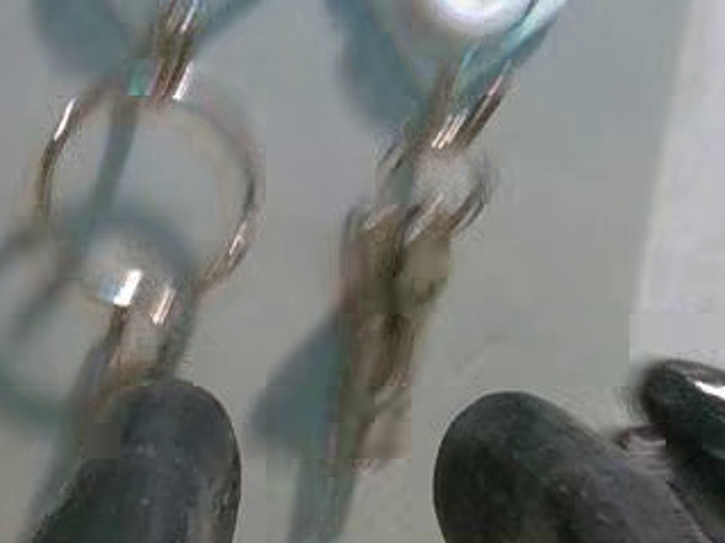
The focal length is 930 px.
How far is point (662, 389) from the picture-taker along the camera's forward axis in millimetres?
177

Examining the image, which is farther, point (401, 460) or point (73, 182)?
point (401, 460)

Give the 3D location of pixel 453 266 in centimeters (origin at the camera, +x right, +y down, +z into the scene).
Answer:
(1.9, -0.1, 20.8)

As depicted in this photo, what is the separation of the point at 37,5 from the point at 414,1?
7.3 cm

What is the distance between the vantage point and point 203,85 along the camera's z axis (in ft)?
0.594

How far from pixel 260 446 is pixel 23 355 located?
0.053m

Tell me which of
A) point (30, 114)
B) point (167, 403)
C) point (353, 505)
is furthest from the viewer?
point (353, 505)

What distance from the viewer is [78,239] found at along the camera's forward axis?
174mm

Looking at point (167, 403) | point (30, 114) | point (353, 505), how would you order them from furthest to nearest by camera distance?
point (353, 505) > point (30, 114) > point (167, 403)

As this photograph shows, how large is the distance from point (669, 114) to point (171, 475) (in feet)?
0.614

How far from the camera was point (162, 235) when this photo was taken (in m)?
0.181

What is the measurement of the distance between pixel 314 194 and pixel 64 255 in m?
0.052

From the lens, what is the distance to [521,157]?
0.212 meters

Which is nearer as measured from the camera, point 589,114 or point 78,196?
point 78,196

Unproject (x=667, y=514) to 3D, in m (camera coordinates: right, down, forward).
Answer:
(0.024, 0.019, 0.074)

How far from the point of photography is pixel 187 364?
0.186m

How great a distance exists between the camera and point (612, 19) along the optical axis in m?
0.218

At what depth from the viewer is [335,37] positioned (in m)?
0.191

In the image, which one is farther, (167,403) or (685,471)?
(685,471)

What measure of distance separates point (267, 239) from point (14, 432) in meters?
0.064

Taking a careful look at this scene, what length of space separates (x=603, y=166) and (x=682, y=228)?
0.105ft

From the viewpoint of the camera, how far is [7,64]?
16.6 centimetres

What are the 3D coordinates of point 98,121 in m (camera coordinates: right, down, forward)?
(-0.050, -0.028, 0.174)
